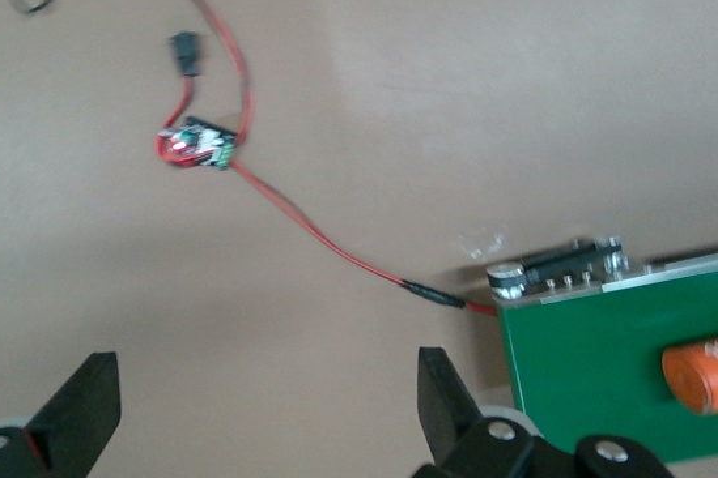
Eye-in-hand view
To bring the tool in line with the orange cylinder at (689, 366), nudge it right.
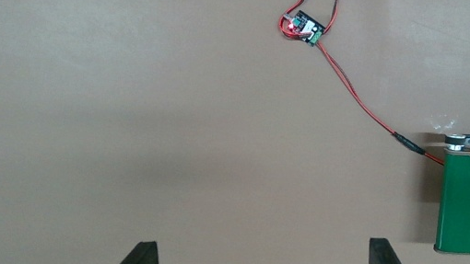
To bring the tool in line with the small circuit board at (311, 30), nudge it right.
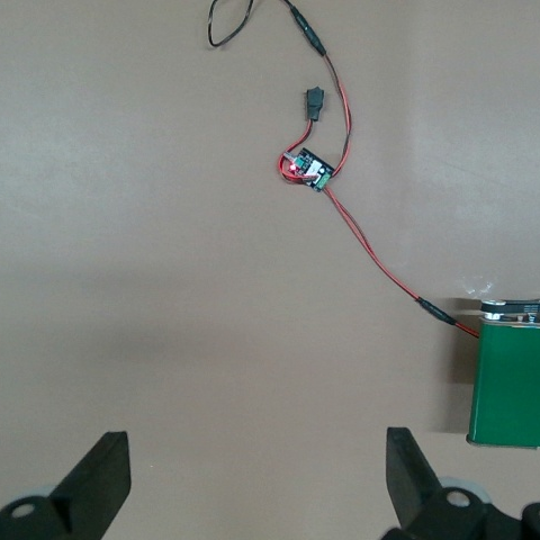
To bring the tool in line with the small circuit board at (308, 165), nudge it right.
